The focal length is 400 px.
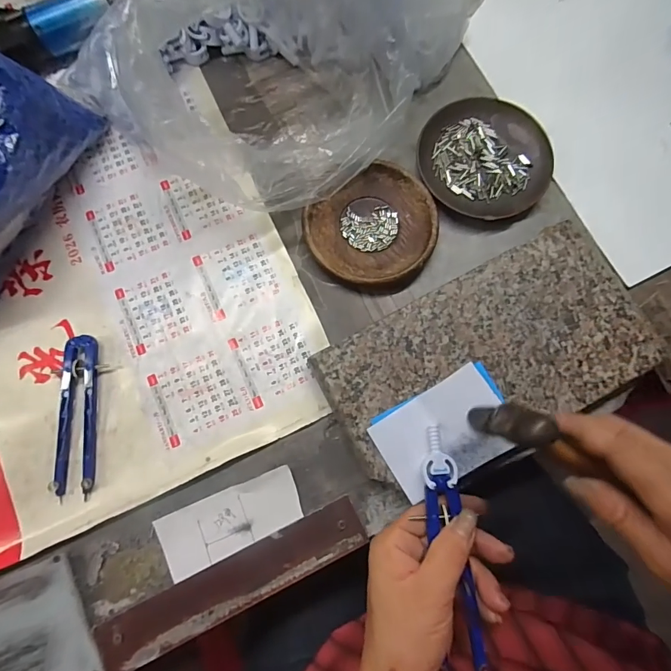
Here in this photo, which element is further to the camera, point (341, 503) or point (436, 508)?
point (341, 503)

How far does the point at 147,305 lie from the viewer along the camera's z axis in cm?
34.2

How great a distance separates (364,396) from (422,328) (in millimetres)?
70

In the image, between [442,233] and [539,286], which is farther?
[442,233]

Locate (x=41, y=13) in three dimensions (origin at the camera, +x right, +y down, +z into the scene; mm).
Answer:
(-259, -283, 353)

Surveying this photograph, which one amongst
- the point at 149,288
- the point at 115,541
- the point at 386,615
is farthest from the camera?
the point at 149,288

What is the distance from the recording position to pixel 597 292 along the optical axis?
320 millimetres

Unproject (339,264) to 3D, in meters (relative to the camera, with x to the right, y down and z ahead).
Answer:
(0.004, -0.060, 0.339)

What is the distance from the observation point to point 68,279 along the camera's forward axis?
1.144 ft

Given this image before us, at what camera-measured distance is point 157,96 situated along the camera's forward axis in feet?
0.92

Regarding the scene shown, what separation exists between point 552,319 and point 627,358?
0.06 m

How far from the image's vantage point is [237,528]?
0.31 meters

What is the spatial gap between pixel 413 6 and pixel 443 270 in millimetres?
201

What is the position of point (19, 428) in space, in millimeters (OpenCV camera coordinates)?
(-254, 74, 321)

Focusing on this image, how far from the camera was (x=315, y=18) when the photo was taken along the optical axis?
37.0 cm

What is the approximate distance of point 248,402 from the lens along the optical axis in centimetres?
32.4

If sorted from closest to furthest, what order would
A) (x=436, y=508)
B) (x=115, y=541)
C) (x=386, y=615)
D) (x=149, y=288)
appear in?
(x=386, y=615) < (x=436, y=508) < (x=115, y=541) < (x=149, y=288)

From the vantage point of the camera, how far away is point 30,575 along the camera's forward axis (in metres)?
0.29

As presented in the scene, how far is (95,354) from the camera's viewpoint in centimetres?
32.8

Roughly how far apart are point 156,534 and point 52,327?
0.19 meters

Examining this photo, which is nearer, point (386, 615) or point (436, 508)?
point (386, 615)

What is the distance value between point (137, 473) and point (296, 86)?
1.227 feet

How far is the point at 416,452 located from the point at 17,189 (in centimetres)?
34.9
